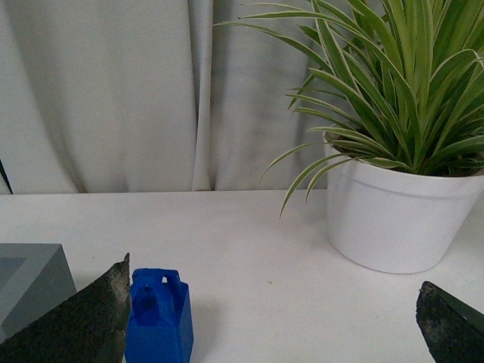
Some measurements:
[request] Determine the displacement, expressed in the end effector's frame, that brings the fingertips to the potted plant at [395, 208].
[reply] 14.8 centimetres right; 10.0 centimetres down; 22.4 centimetres forward.
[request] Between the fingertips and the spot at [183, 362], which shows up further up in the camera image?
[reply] The fingertips.
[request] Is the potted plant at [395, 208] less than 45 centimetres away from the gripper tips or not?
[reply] Yes.
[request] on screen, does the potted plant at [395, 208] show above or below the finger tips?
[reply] Above.
